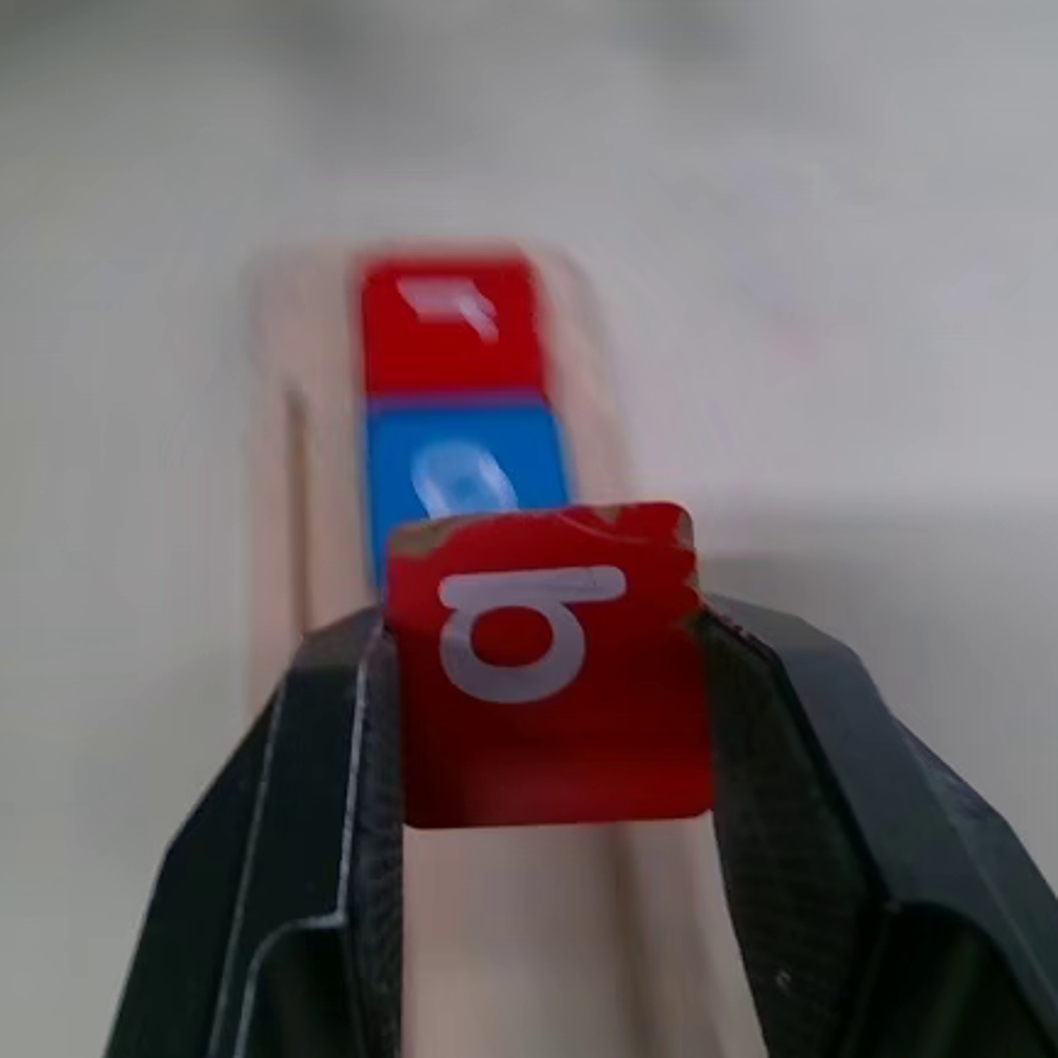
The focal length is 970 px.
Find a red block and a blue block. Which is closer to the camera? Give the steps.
Red block: at (543, 624), depth ≈ 9.4 cm
Blue block: at (441, 463), depth ≈ 14.5 cm
Compare the depths: 9.4 < 14.5
Answer: red block
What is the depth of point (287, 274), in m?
0.167
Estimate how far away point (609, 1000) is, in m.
0.121
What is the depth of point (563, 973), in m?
0.122
